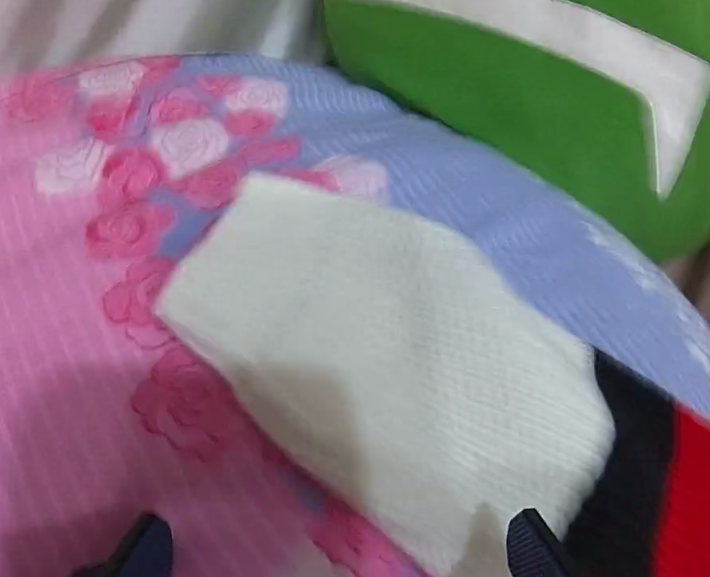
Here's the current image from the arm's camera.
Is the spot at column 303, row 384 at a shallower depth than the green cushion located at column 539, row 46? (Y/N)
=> Y
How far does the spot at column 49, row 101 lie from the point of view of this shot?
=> 19.8 centimetres or so.
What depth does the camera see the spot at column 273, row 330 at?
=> Approximately 15.5 centimetres.
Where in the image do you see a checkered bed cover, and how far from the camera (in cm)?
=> I don't see any checkered bed cover in this image.
